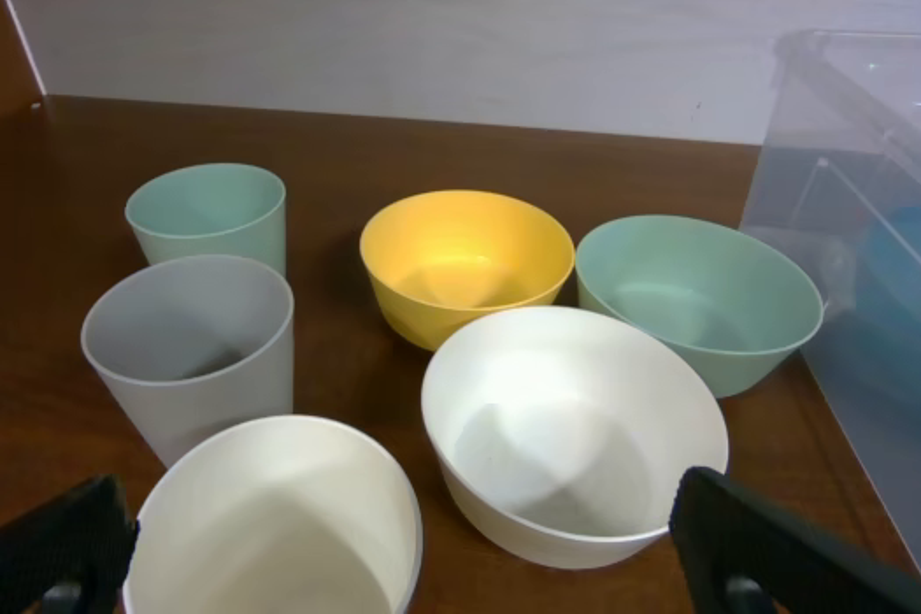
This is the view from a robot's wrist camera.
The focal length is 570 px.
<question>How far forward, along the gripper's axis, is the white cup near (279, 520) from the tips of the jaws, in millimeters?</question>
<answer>70 millimeters along the approach axis.</answer>
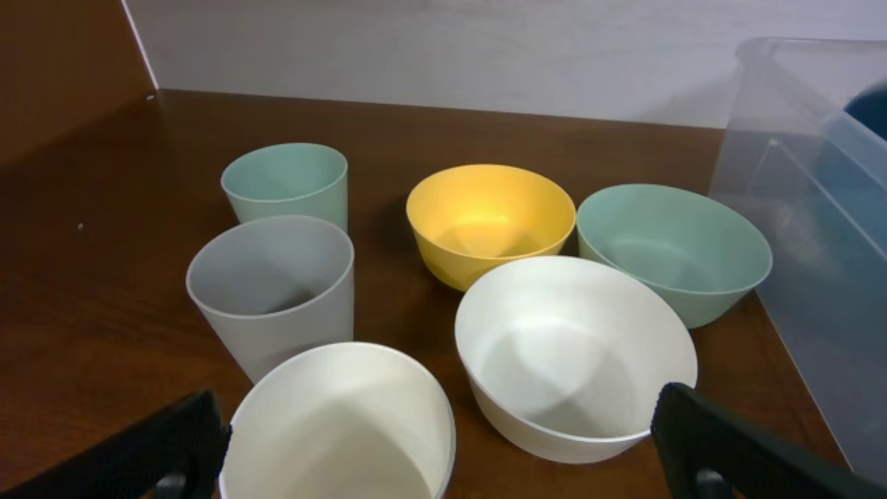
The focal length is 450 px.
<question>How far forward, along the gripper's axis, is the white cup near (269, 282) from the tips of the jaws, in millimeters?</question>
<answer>154 millimeters along the approach axis.</answer>
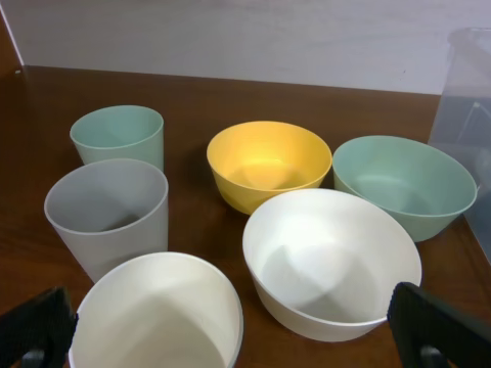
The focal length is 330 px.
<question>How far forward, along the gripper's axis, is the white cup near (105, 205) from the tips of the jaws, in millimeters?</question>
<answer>154 millimeters along the approach axis.</answer>
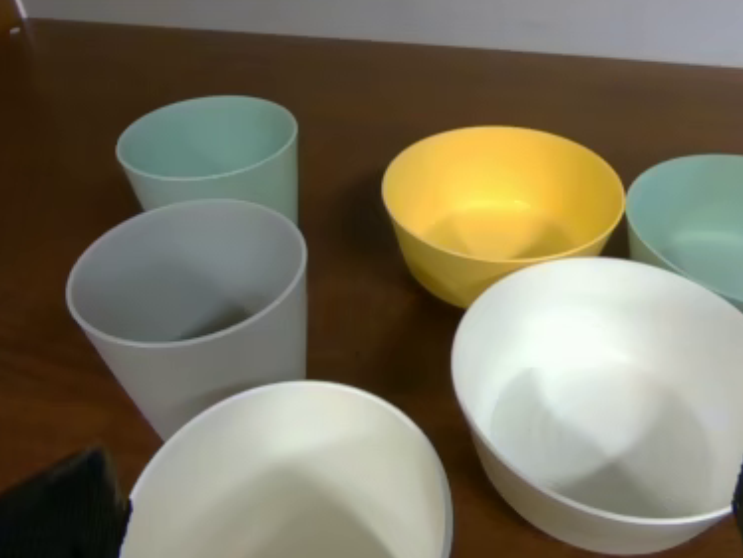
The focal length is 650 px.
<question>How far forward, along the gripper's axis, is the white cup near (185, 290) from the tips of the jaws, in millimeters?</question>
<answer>155 millimeters along the approach axis.</answer>
